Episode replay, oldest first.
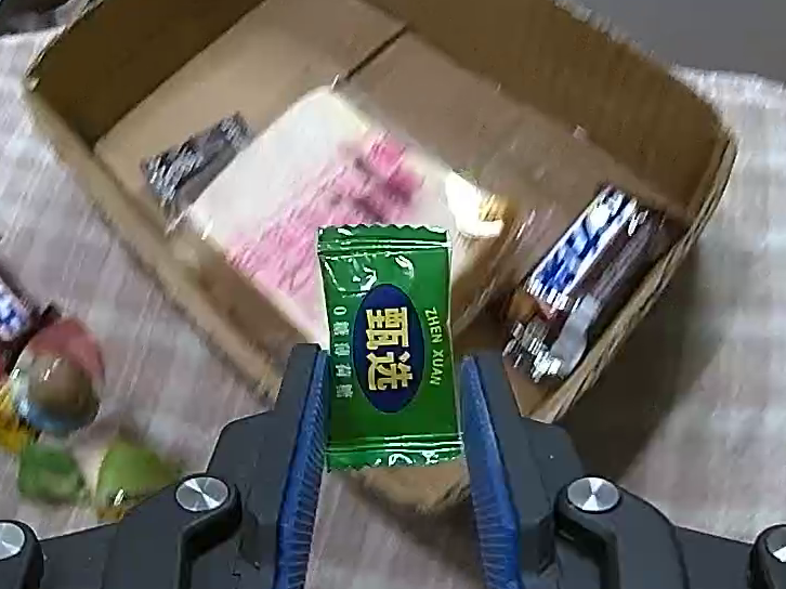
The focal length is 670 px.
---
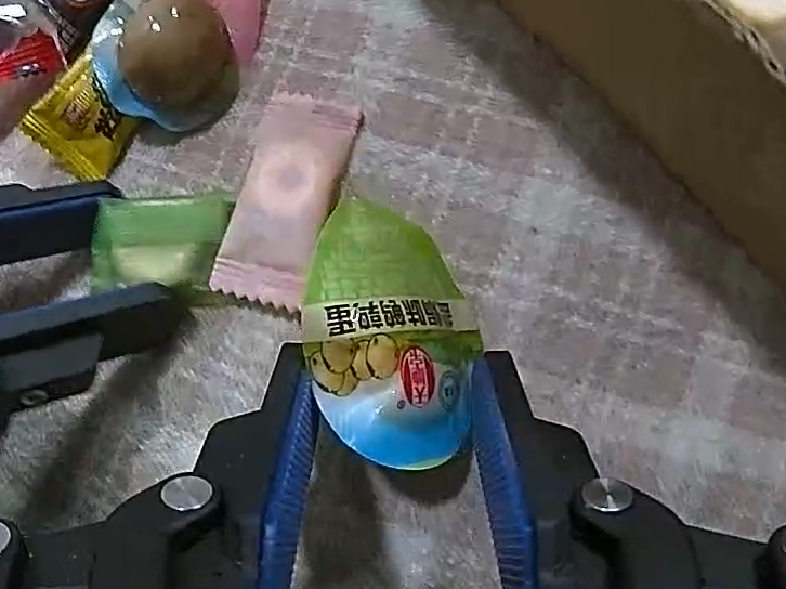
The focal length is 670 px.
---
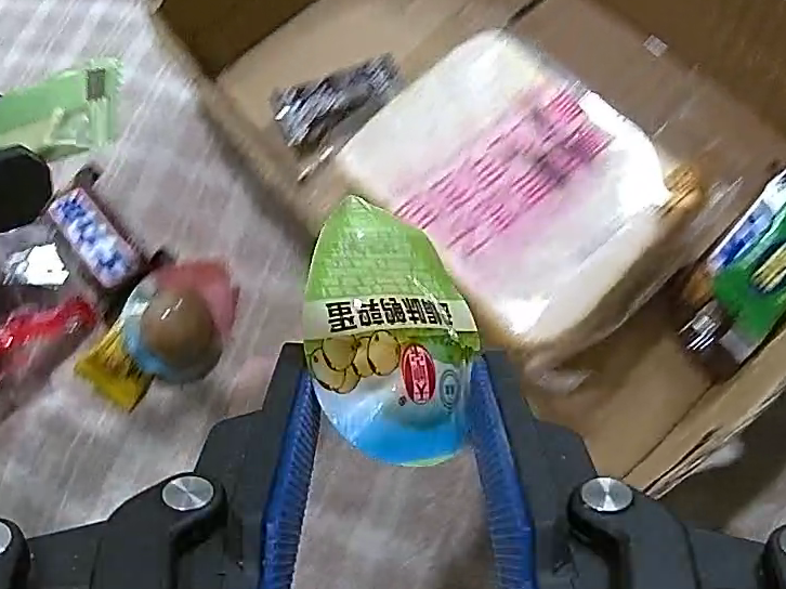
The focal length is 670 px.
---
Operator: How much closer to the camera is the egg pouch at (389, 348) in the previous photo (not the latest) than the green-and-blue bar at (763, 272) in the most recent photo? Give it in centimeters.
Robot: 7.4
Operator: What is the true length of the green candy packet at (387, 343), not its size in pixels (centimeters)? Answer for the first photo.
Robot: 4.5
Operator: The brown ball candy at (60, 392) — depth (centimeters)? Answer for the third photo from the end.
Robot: 24.0
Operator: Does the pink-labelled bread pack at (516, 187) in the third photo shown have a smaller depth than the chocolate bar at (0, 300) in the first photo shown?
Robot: Yep
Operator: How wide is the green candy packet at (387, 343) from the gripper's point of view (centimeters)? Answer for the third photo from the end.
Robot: 2.2
